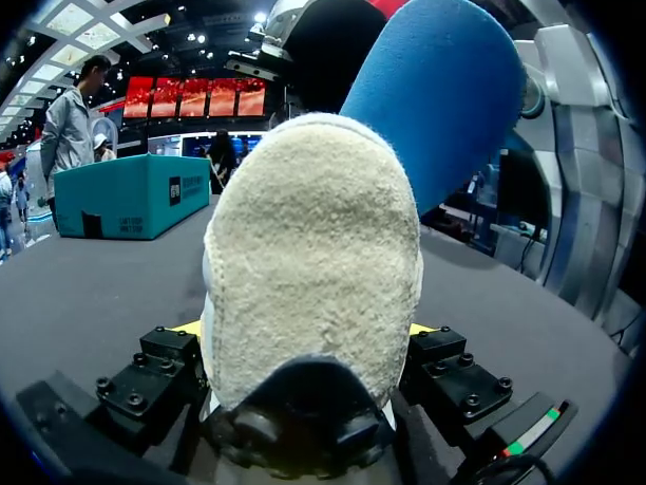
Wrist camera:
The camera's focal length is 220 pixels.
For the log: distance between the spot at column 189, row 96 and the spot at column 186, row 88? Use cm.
28.5 centimetres

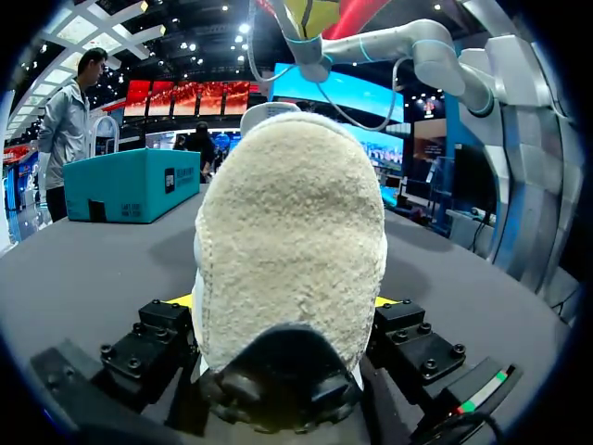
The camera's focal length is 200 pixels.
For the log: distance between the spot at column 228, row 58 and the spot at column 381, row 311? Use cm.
605.6 centimetres

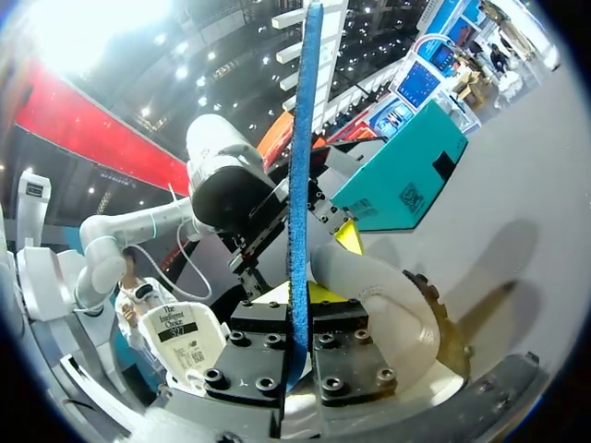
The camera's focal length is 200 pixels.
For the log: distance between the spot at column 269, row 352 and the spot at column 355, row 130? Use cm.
767.8 centimetres

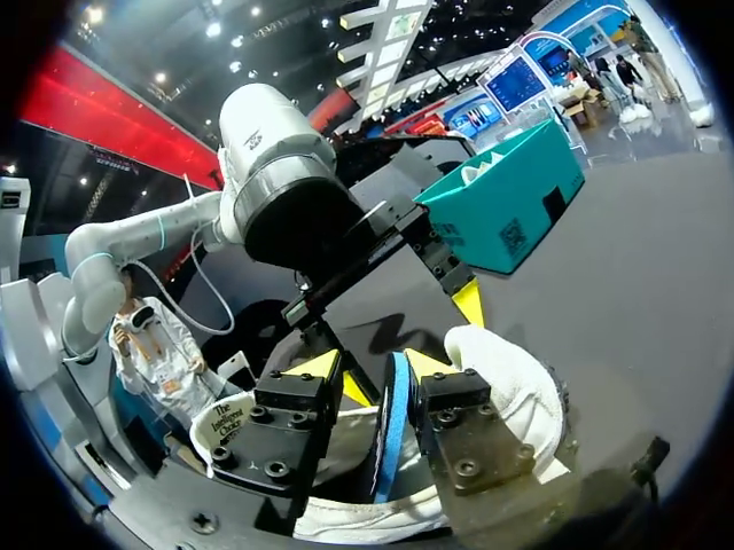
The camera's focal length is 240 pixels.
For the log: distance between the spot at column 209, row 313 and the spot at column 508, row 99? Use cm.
775.3 centimetres

